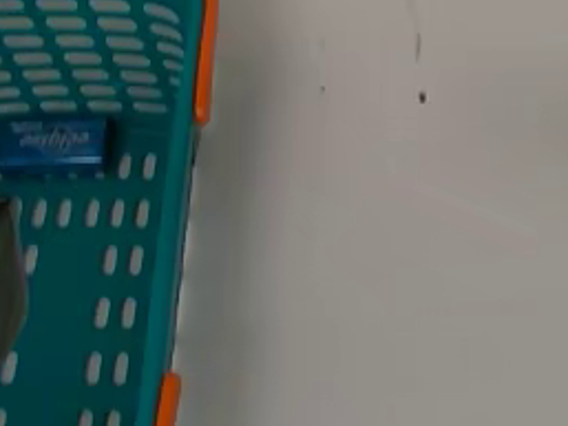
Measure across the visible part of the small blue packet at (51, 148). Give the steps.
Actual size ≈ 4.1 cm
Edge pixels: (51, 118), (51, 173)
Size in pixels = 173 - 118 = 55 px
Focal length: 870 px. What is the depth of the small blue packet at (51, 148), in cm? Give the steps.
Distance = focal length * actual size / size in pixels = 870 * 4.1 / 55 = 64.9 cm
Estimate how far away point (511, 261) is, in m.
0.457
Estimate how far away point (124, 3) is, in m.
0.525
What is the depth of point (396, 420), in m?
0.420
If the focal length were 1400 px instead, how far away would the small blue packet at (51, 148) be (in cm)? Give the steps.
Distance = focal length * actual size / size in pixels = 1400 * 4.1 / 55 = 104.4 cm
